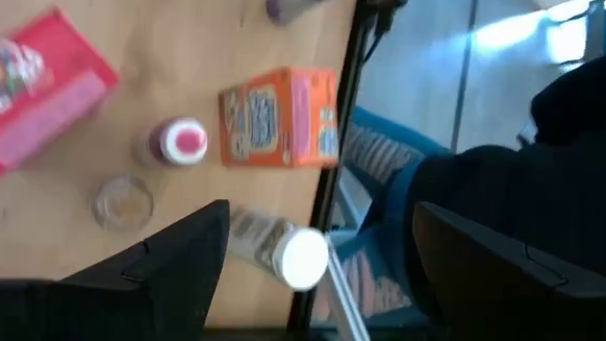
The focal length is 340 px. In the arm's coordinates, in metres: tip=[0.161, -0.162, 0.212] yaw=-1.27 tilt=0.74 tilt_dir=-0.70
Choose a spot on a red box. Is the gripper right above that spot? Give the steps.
Red box: pixel (26, 90)
Where the gripper would land: (142, 185)
Gap right in the image ≈ -0.078 m
Gap up in the image ≈ 0.049 m
Image right, in the arm's axes = (cos(yaw), sin(yaw)) = (cos(-1.27), sin(-1.27)) = (0.296, -0.955)
Image up, in the arm's axes = (-sin(yaw), cos(yaw)) = (0.955, 0.296)
Move = gap right × image right + gap up × image up = -0.078 × (0.296, -0.955) + 0.049 × (0.955, 0.296) = (0.024, 0.089) m
Target = tip + move = (0.161, -0.162) + (0.024, 0.089) = (0.185, -0.073) m
Distance to move = √(0.024² + 0.089²) = 0.092 m
Lined up (within 0.02 m)? 0.092 ≥ 0.02, so no
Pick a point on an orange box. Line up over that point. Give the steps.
Orange box: pixel (281, 117)
Where the gripper would land: (142, 185)
Gap right in the image ≈ 0.066 m
Gap up in the image ≈ 0.051 m
Image right, in the arm's axes = (cos(yaw), sin(yaw)) = (cos(-1.27), sin(-1.27)) = (0.296, -0.955)
Image up, in the arm's axes = (-sin(yaw), cos(yaw)) = (0.955, 0.296)
Move = gap right × image right + gap up × image up = 0.066 × (0.296, -0.955) + 0.051 × (0.955, 0.296) = (0.068, -0.048) m
Target = tip + move = (0.161, -0.162) + (0.068, -0.048) = (0.229, -0.210) m
Distance to move = √(0.068² + (-0.048)²) = 0.083 m
Lined up already (within 0.02 m)? 0.083 ≥ 0.02, so no
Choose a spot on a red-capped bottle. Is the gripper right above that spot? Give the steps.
Red-capped bottle: pixel (176, 144)
Where the gripper would land: (142, 185)
Gap right in the image ≈ -0.003 m
Gap up in the image ≈ 0.029 m
Image right, in the arm's axes = (cos(yaw), sin(yaw)) = (cos(-1.27), sin(-1.27)) = (0.296, -0.955)
Image up, in the arm's axes = (-sin(yaw), cos(yaw)) = (0.955, 0.296)
Move = gap right × image right + gap up × image up = -0.003 × (0.296, -0.955) + 0.029 × (0.955, 0.296) = (0.027, 0.011) m
Target = tip + move = (0.161, -0.162) + (0.027, 0.011) = (0.188, -0.151) m
Distance to move = √(0.027² + 0.011²) = 0.029 m
Lined up (within 0.02 m)? 0.029 ≥ 0.02, so no
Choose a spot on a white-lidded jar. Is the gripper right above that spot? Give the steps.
White-lidded jar: pixel (281, 249)
Where the gripper would land: (142, 185)
Gap right in the image ≈ 0.073 m
Gap up in the image ≈ -0.046 m
Image right, in the arm's axes = (cos(yaw), sin(yaw)) = (cos(-1.27), sin(-1.27)) = (0.296, -0.955)
Image up, in the arm's axes = (-sin(yaw), cos(yaw)) = (0.955, 0.296)
Move = gap right × image right + gap up × image up = 0.073 × (0.296, -0.955) + (-0.046) × (0.955, 0.296) = (-0.022, -0.083) m
Target = tip + move = (0.161, -0.162) + (-0.022, -0.083) = (0.139, -0.245) m
Distance to move = √((-0.022)² + (-0.083)²) = 0.086 m
Lined up (within 0.02 m)? 0.086 ≥ 0.02, so no
